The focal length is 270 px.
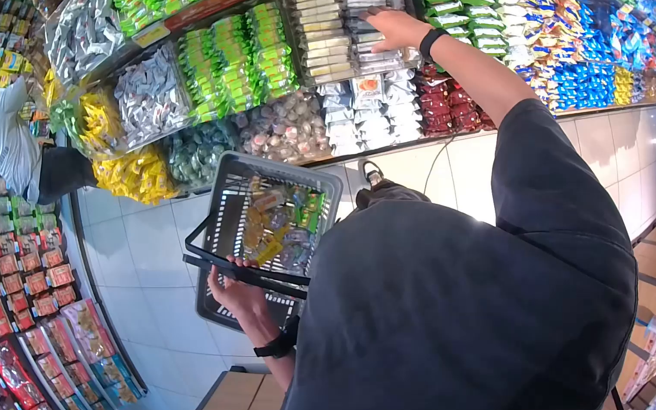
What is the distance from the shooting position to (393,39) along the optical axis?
442mm

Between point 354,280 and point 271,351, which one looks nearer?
point 354,280

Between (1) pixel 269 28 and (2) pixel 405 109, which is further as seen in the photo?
(2) pixel 405 109

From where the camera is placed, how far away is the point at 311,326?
365 mm

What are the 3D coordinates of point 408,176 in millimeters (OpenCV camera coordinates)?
(435, -151, 1384)

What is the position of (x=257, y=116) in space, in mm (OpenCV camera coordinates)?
(-232, -286, 815)

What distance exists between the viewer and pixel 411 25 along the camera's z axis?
39.6 cm

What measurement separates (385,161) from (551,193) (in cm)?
129.7

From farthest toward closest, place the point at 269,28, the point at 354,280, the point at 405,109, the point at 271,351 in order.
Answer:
the point at 405,109 → the point at 269,28 → the point at 271,351 → the point at 354,280

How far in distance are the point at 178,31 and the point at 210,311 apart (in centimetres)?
76.1

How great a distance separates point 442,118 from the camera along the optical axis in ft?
2.40

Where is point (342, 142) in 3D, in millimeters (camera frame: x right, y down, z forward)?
(45, -192, 809)

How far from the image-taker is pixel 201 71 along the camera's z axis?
564 millimetres

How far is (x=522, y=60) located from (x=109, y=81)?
116.7 centimetres

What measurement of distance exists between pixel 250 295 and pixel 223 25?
0.62 metres

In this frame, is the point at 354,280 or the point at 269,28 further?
the point at 269,28

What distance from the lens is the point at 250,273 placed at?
52.7cm

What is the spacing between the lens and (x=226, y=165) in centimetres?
66.3

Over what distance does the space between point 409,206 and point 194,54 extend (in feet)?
2.04

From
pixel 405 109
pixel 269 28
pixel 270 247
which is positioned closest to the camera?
pixel 269 28

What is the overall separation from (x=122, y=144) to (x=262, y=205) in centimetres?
51.8

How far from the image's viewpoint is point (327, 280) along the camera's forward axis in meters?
0.39

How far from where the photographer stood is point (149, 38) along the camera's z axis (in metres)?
0.36
